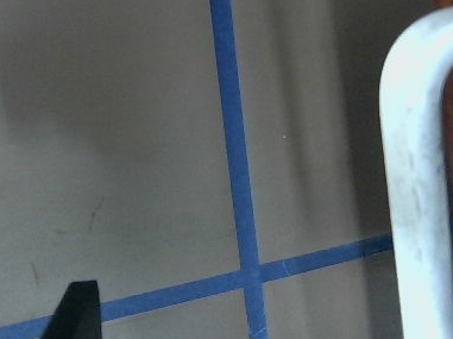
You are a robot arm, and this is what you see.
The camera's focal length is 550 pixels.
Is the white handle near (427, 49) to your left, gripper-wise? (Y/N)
N.
